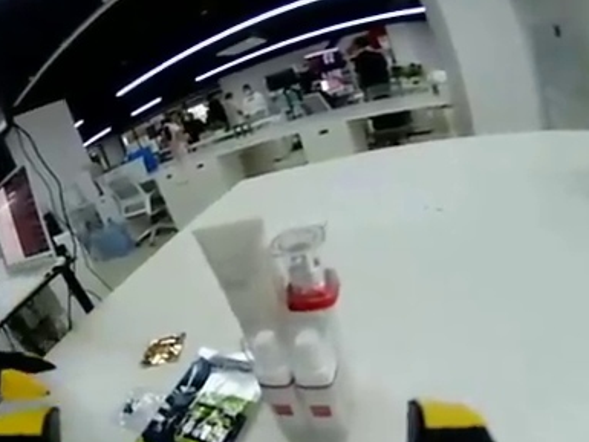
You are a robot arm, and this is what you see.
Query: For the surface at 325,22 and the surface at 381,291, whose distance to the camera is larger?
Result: The surface at 325,22
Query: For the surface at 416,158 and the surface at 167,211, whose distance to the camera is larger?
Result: The surface at 167,211
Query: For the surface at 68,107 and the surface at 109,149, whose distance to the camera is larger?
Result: The surface at 109,149
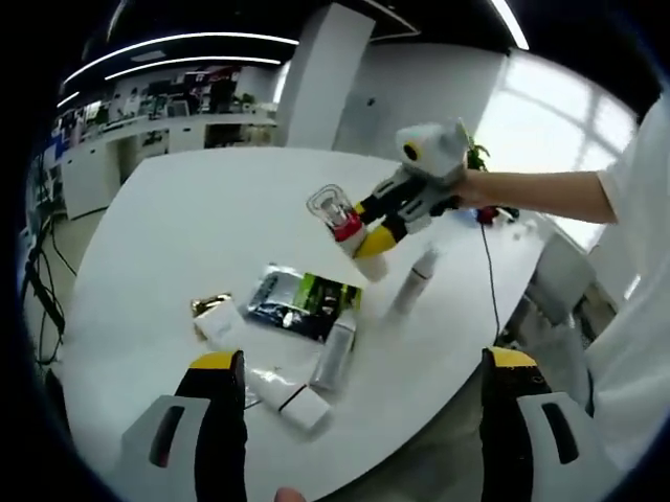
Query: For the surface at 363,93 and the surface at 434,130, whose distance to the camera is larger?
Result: The surface at 363,93
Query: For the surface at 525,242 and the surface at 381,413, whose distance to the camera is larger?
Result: The surface at 525,242
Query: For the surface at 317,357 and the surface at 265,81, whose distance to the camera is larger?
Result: The surface at 265,81
